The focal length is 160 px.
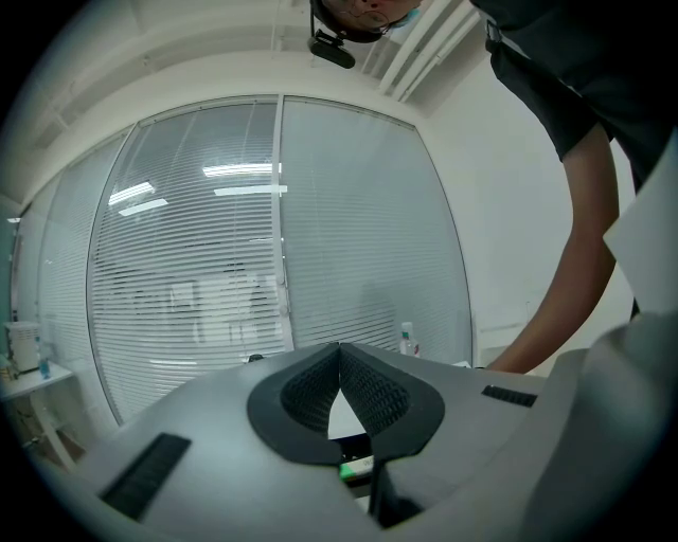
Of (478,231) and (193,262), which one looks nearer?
(193,262)

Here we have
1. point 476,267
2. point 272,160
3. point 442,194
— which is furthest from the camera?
point 442,194

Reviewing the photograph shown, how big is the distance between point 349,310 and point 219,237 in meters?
0.60

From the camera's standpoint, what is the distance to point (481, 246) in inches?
32.37

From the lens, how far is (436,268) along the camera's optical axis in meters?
0.83

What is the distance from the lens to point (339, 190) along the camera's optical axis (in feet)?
2.38

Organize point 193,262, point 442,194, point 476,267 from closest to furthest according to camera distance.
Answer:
point 193,262, point 476,267, point 442,194

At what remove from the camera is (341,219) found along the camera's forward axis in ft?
2.30

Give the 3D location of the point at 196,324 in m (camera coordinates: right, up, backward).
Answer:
(-0.527, -0.202, -0.461)

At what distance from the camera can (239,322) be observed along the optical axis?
514 millimetres

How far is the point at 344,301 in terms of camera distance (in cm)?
64.4

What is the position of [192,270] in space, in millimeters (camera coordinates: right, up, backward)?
(-560, -1, -486)

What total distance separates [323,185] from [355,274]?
0.45m

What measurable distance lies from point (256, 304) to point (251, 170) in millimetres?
601

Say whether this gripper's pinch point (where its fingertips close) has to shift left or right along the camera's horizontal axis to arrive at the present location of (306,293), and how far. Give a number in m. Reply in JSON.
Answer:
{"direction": "left", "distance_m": 0.132}

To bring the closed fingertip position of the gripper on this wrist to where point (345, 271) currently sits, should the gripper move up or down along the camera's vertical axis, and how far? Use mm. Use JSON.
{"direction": "up", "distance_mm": 47}

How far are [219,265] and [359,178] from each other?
772 mm

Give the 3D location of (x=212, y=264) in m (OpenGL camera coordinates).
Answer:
(-0.480, 0.023, -0.516)

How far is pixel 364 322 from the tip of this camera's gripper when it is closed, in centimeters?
57.8

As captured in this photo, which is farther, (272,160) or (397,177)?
(397,177)

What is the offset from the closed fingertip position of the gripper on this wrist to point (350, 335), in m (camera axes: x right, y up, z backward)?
(0.038, -0.213, -0.515)

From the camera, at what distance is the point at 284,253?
1.989 feet

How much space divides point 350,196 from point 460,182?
0.87 m

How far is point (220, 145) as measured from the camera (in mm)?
587

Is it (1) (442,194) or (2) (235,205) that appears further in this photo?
(1) (442,194)

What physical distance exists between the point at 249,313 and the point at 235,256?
0.730 ft

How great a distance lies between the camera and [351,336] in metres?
0.63
